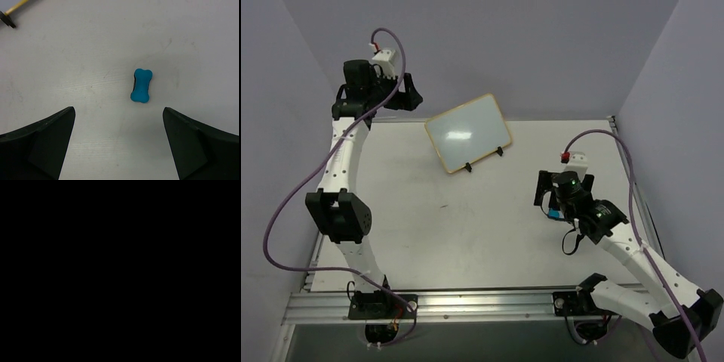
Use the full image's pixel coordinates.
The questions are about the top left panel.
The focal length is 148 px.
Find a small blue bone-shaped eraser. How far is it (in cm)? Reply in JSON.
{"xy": [141, 84], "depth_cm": 30.7}
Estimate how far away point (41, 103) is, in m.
0.337
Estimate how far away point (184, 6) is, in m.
0.339
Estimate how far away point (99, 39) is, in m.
0.343
